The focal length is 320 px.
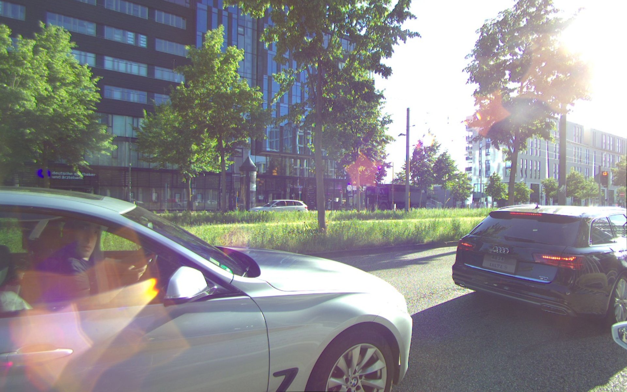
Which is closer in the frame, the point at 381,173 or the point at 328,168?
the point at 381,173

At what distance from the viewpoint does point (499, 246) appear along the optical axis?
4.19 meters

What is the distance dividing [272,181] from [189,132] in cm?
3578

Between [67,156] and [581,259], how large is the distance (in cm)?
3172

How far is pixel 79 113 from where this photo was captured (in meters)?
22.7

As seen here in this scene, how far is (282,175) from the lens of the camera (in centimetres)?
4830

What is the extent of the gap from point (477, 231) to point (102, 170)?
42.1m

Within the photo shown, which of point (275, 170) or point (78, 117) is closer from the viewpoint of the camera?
point (78, 117)

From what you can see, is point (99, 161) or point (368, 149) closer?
point (368, 149)

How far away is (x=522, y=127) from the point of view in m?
13.6

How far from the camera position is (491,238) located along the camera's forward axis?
14.2 ft

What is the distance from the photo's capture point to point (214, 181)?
4371 cm

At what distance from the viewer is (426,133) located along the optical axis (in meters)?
43.9

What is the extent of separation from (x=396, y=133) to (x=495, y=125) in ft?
47.9

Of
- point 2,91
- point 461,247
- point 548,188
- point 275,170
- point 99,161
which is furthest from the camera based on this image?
point 548,188

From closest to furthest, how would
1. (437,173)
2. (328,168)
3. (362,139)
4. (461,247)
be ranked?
(461,247), (362,139), (437,173), (328,168)

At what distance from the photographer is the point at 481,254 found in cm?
446

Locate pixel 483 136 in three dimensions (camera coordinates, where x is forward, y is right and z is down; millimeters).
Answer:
(13645, 7100, -2537)

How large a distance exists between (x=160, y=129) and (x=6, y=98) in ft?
53.8

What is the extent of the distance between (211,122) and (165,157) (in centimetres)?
796

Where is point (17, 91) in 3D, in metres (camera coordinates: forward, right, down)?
(13.69, -12.72, -4.37)

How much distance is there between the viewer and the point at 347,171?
36615 mm

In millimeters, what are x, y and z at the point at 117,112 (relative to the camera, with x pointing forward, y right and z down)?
(37874, -23393, -9743)
